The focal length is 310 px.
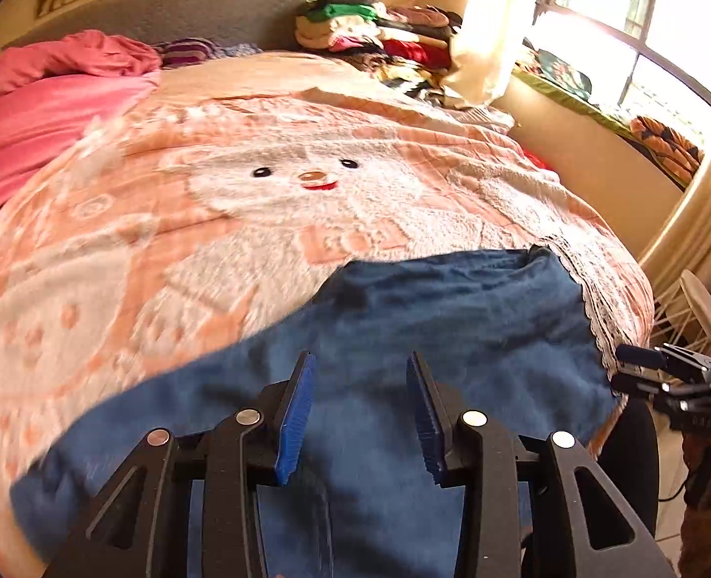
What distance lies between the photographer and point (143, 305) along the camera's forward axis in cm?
19.6

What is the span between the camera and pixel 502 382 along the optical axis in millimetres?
196

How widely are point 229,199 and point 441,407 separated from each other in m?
0.286

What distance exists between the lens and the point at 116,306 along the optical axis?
19.0 cm

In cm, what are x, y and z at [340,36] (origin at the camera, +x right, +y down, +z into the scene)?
(-8.7, -135.5, 122.6)

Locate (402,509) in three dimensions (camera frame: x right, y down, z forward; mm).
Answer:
(27, 125, 139)

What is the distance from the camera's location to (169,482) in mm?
52

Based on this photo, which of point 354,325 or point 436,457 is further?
point 354,325

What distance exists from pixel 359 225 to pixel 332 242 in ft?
0.127

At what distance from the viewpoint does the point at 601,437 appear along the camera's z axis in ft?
0.710

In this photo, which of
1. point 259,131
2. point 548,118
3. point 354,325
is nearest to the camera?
point 354,325

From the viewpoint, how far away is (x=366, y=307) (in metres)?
0.205

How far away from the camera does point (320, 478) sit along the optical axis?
0.448 ft

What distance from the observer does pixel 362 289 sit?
20.0 cm

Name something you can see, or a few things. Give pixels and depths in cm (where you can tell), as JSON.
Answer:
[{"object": "window", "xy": [631, 22]}, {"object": "pants", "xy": [409, 318], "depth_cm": 20.9}]

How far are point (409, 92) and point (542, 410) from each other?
1845 mm

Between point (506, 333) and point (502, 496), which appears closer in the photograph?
point (502, 496)

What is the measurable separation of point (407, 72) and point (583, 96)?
1.159 metres
